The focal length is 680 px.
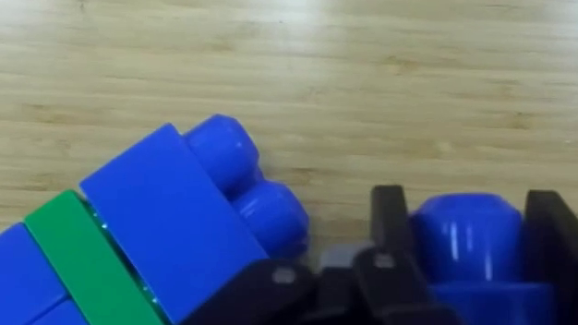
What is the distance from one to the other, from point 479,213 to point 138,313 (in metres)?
0.117

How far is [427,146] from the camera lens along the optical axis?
0.979 ft

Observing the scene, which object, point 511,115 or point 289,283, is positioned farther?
point 511,115

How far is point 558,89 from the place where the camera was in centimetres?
30.4

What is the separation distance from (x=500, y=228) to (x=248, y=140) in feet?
0.380

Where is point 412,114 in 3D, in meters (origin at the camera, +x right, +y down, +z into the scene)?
(0.056, -0.022, 0.303)

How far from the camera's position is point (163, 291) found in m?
0.219

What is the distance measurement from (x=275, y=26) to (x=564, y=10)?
0.458 feet

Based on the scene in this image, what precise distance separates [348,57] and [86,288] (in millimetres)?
157

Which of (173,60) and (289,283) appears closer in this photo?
(289,283)

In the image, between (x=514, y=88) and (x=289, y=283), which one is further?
(x=514, y=88)

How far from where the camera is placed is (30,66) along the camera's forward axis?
0.320 meters

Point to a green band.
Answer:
[103,277]

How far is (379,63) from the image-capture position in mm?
312

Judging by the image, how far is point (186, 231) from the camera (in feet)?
0.739

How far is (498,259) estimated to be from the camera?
151 millimetres

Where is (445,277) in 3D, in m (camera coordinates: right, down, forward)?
(0.036, 0.026, 0.152)

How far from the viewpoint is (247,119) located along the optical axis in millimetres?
307
